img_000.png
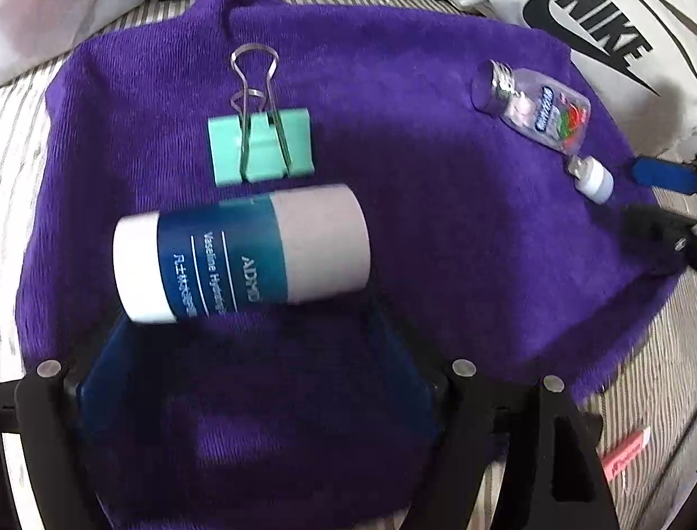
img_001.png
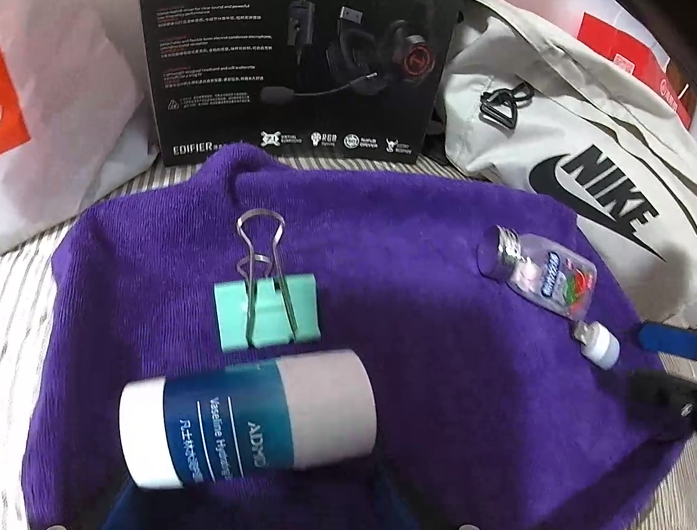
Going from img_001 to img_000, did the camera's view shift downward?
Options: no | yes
yes
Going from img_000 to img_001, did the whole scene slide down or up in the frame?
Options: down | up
down
